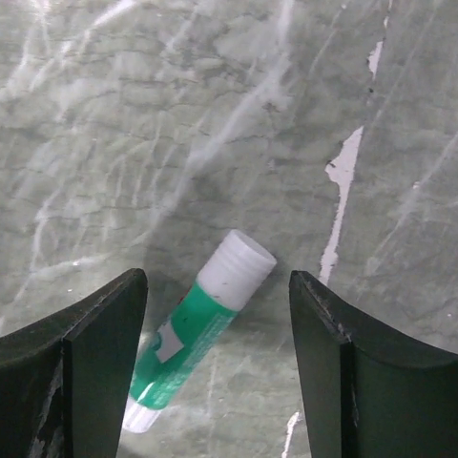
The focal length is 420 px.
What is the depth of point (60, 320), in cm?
9.7
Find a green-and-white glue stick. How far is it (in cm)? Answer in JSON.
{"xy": [203, 329], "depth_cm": 14.2}
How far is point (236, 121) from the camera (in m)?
0.147
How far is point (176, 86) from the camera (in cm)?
14.5
